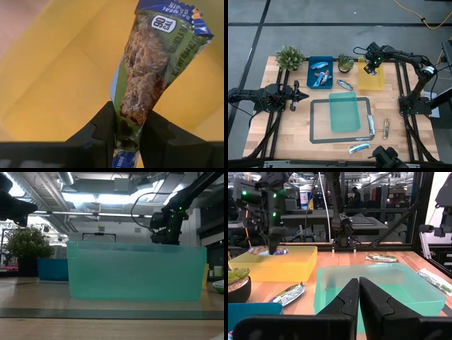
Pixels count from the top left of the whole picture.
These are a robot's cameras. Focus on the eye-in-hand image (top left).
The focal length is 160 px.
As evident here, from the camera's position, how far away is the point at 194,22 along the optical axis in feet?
0.223

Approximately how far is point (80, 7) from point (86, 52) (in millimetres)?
50

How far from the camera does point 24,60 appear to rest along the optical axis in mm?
181

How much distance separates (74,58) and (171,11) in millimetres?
127

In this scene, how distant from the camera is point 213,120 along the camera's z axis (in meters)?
0.177

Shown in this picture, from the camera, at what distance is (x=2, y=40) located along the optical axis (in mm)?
179

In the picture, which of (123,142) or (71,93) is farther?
(71,93)

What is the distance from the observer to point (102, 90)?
18.0 centimetres

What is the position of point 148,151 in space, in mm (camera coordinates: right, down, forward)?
(18, 33, 76)

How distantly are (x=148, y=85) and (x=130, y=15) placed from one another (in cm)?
12.1

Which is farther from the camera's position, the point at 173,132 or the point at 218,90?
the point at 218,90

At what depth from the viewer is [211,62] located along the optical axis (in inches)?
6.68

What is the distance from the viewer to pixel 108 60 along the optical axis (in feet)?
0.576

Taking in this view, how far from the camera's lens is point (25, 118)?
188 millimetres

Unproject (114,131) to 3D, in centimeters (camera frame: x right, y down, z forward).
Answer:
(0.1, 2.5, 8.1)

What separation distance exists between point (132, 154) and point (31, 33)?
0.555 feet

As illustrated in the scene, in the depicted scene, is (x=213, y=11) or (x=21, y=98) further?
(x=21, y=98)

